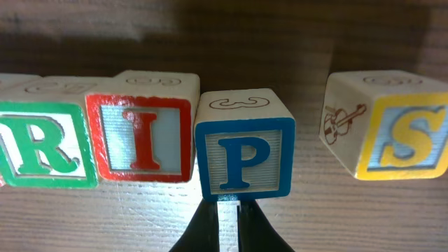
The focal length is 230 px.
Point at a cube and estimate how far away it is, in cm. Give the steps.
Position in the image: (245, 123)
Opposite edges: (196, 146), (293, 142)
Apparent size = sqrt((293 - 196)^2 + (146 - 142)^2) = 97 px
True size ≈ 2.9 cm
Depth = focal length * true size / apparent size = 230 * 2.9 / 97 = 6.9 cm
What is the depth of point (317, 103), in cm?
9.5
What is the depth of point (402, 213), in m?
0.121
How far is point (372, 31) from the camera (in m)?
0.084
